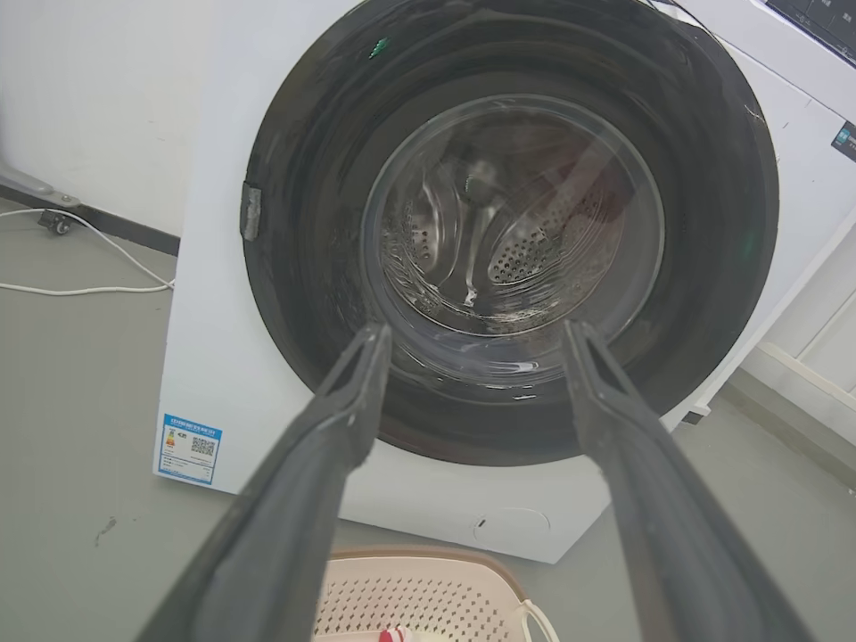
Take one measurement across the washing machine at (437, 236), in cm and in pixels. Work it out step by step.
Real size ≈ 63.5 cm
Edge pixels: (187, 201), (799, 288)
Size in the image = √((799 − 187)² + (288 − 201)²) = 618 px
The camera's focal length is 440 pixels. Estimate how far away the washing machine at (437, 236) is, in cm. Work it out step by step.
Distance = focal length × real size / size in the image = 440 × 63.5 / 618 = 45.2 cm
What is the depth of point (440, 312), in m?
0.528
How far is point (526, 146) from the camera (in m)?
0.426
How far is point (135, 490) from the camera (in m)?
0.562
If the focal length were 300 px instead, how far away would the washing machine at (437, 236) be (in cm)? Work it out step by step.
Distance = focal length × real size / size in the image = 300 × 63.5 / 618 = 30.8 cm
